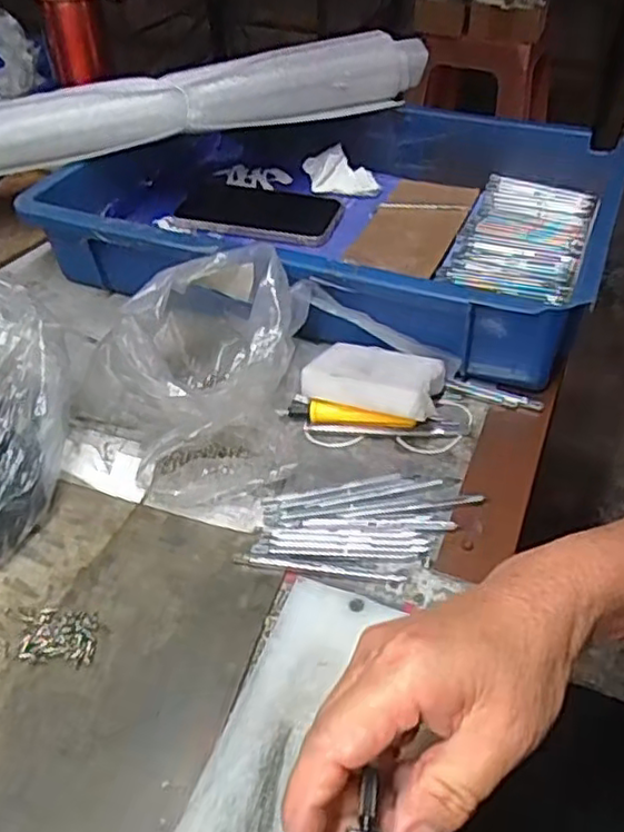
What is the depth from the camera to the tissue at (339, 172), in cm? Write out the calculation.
Edges: (304, 172), (371, 172)
Physical size across the view ~ 6.5 cm
Apparent size = 371 - 304 = 67 px
Focal length ~ 720 px
Depth = focal length * physical size / apparent size = 720 * 6.5 / 67 = 69.9 cm
